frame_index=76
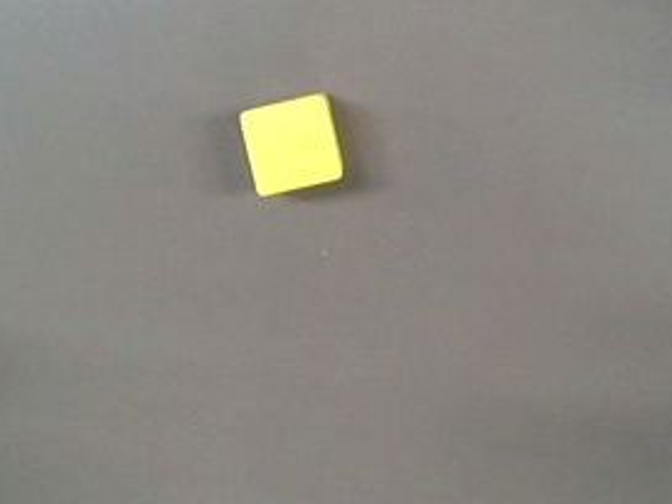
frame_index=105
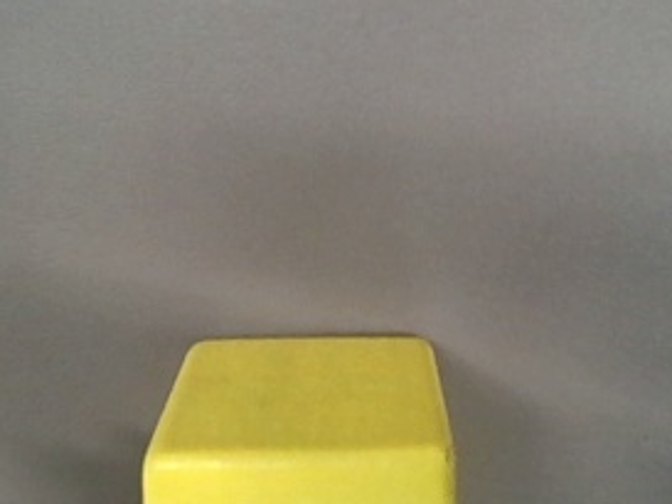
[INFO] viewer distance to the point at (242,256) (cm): 19
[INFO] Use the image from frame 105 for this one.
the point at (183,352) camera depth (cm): 20
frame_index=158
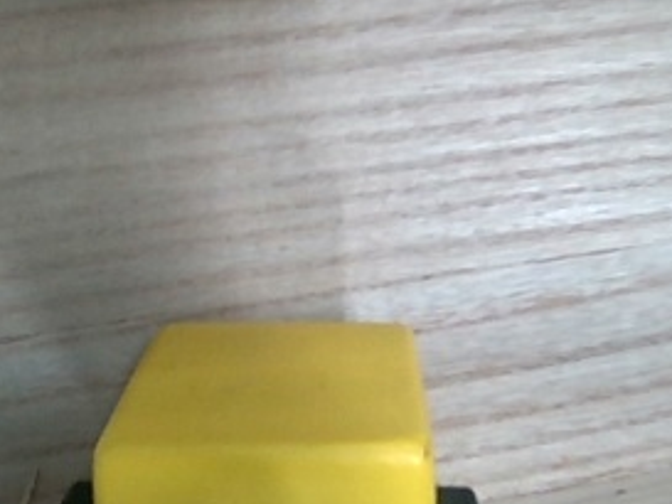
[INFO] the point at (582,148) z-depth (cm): 21
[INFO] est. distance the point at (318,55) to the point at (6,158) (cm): 7
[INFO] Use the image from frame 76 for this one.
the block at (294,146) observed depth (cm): 53
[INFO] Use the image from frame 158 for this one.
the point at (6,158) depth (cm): 19
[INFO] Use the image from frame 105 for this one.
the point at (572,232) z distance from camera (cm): 19
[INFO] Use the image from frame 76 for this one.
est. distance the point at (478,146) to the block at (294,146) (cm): 12
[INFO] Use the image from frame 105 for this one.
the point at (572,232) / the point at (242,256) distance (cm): 7
